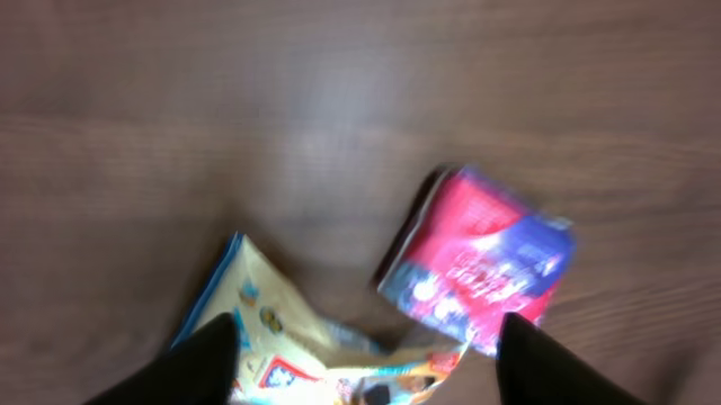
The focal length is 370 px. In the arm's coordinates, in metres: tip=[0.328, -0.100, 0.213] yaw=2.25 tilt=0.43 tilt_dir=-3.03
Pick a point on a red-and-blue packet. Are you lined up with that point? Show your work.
Red-and-blue packet: at (474, 266)
Spot straight below the gripper: (297, 219)
Offset right in the picture ~ 0.131 m
Offset up in the picture ~ -0.031 m
Picture right, in the arm's axes = (cos(yaw), sin(yaw)) = (cos(2.25), sin(2.25)) = (-0.628, 0.778)
Picture up, in the arm's axes = (-sin(yaw), cos(yaw)) = (-0.778, -0.628)
Move = offset right * picture right + offset up * picture up = 0.131 * (-0.628, 0.778) + (-0.031) * (-0.778, -0.628) = (-0.058, 0.121) m
Target = tip + move = (0.328, -0.100) + (-0.058, 0.121) = (0.270, 0.021) m
Distance to move = sqrt((-0.058)**2 + 0.121**2) = 0.134 m
Lined up (within 0.02 m)? 0.134 >= 0.02, so no
